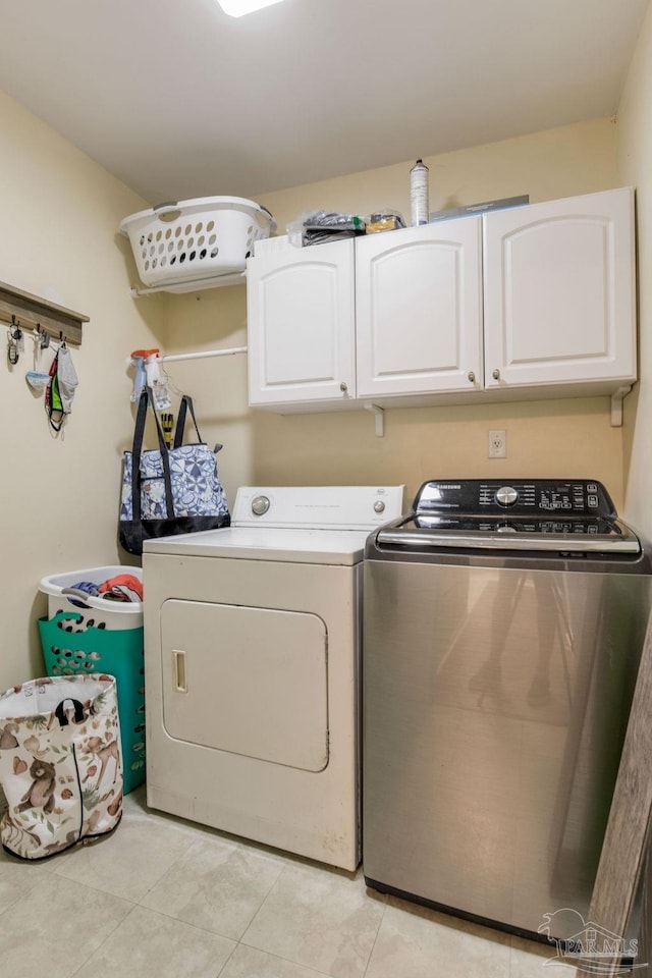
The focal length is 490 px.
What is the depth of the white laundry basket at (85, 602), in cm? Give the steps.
Edges: (39, 582), (141, 582)
Actual size ≈ 36.3 cm
Size in pixels = 141 - 39 = 102 px
Depth = focal length · actual size / size in pixels = 490 · 36.3 / 102 = 174.4 cm
